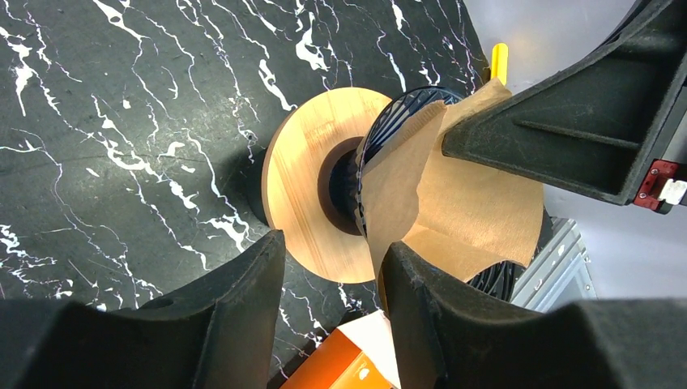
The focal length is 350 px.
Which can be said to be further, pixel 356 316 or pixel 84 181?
pixel 356 316

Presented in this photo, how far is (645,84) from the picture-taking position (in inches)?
5.26

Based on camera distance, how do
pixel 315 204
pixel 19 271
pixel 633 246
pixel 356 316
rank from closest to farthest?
1. pixel 315 204
2. pixel 19 271
3. pixel 356 316
4. pixel 633 246

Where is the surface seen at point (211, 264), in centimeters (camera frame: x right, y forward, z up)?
(-11.2, 31.4, -6.0)

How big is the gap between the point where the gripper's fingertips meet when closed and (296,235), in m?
0.051

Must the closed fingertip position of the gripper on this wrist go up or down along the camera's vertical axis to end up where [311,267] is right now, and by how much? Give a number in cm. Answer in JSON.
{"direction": "down", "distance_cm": 2.2}

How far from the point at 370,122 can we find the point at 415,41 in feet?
0.819

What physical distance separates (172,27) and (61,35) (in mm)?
78

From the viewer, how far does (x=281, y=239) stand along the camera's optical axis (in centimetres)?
14.0

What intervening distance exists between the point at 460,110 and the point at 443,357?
0.126 metres

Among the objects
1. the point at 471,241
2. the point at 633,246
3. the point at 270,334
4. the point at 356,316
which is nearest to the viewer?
the point at 270,334

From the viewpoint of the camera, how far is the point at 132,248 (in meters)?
0.284

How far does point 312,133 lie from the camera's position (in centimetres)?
19.9

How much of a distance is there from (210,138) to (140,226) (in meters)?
0.094

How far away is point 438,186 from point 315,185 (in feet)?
0.223

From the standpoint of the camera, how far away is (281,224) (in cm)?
19.2

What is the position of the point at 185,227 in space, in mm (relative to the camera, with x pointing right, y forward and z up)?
(-132, 302, -25)

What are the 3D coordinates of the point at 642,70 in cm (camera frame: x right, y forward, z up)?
(11.8, 13.4, 4.9)

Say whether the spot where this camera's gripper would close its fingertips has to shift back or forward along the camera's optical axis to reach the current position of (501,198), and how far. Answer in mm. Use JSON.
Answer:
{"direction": "forward", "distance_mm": 25}

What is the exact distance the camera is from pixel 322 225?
0.669 ft

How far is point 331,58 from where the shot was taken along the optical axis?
1.187 ft

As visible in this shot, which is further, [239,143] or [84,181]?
[239,143]

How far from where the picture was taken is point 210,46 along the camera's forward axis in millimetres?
306

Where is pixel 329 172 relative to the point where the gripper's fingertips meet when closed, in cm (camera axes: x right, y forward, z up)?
(-0.2, 5.6, 3.3)

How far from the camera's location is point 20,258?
25.1 centimetres

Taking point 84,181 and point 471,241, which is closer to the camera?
point 471,241

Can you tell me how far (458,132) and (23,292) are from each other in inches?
12.43
